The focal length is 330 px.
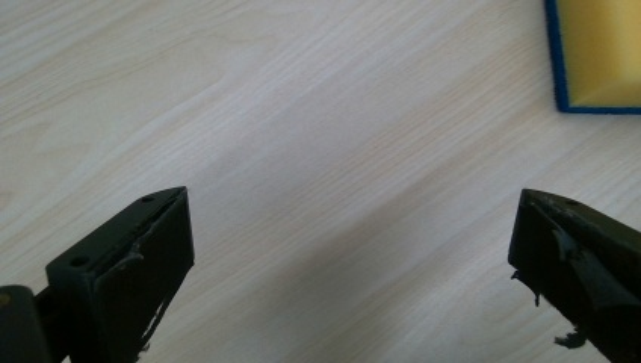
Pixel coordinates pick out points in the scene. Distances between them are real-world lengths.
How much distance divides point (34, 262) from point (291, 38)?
157 millimetres

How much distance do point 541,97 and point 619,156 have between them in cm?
4.3

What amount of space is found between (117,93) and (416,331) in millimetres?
178

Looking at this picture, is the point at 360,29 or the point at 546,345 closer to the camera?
the point at 546,345

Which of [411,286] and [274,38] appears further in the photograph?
[274,38]

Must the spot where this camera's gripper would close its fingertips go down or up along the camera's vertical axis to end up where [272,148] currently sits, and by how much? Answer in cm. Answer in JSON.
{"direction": "up", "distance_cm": 2.3}

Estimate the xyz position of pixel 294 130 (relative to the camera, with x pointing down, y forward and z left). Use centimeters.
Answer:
(-2.4, 15.5, 1.3)

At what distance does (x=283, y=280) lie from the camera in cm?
14.2

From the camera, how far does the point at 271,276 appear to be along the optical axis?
14.3 centimetres

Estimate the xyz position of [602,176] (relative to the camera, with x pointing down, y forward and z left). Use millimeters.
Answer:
(-3, 148, -128)

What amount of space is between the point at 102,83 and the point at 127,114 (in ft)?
0.07

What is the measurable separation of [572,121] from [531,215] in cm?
10.3

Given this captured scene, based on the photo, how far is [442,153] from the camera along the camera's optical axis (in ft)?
0.50

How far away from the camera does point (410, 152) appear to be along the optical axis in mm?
152

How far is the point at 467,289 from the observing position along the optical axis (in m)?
0.14

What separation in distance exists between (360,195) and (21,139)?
16.4 cm

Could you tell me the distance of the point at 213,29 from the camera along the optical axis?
16.6cm

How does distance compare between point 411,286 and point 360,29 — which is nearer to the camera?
point 411,286

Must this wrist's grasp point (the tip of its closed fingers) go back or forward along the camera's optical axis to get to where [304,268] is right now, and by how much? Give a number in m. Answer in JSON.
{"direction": "forward", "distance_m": 0.029}

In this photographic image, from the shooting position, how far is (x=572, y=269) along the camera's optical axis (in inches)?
2.75

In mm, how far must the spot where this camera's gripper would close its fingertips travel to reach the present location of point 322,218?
36

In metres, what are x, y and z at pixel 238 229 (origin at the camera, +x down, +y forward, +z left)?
(0.021, 0.146, 0.037)

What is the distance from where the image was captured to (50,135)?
157mm

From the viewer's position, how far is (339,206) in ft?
0.48

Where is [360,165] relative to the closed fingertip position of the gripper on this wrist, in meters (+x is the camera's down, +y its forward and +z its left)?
(-0.015, 0.038, -0.009)
